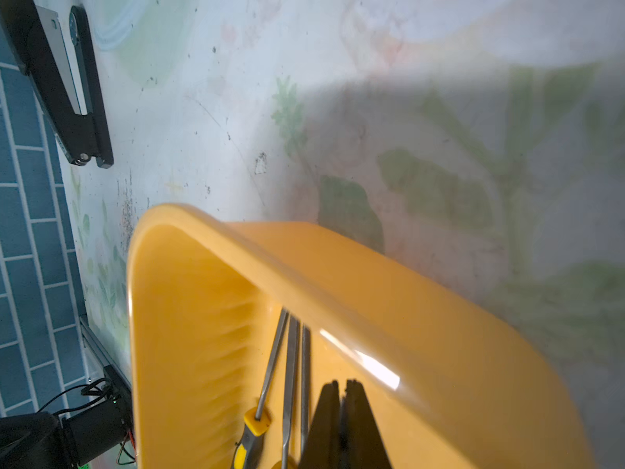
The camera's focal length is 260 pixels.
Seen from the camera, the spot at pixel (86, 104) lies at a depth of 12.3 inches.
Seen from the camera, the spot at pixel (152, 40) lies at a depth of 8.5 inches.
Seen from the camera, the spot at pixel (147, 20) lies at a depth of 8.5 inches.
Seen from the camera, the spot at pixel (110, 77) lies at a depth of 11.2 inches.
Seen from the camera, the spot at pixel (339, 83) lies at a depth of 4.4 inches.
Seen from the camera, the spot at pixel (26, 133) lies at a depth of 20.6 inches.
